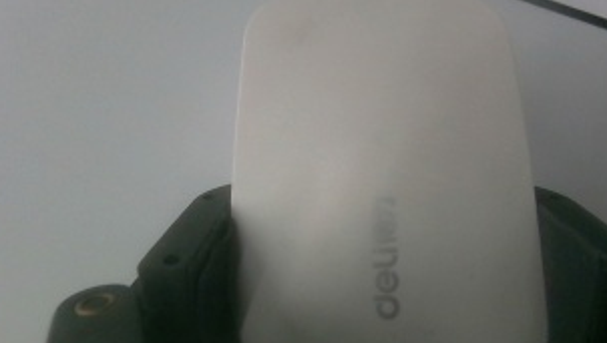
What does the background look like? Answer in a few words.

Plain, pale grey surface

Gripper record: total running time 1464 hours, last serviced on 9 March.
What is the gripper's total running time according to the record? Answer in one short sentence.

The gripper's total running time is 1464 hours.

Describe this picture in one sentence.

A smooth white block with rounded corners and the word "deli" printed on it sits between two dark gripper fingers, against a plain pale grey background.

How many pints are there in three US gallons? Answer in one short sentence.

There are 24 US pints in three US gallons.

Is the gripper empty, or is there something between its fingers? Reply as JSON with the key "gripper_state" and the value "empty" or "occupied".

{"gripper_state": "occupied"}

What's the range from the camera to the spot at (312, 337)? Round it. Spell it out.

Eight centimetres.

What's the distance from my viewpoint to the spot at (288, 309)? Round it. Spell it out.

Eight centimetres.

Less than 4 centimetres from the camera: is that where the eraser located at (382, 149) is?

No.

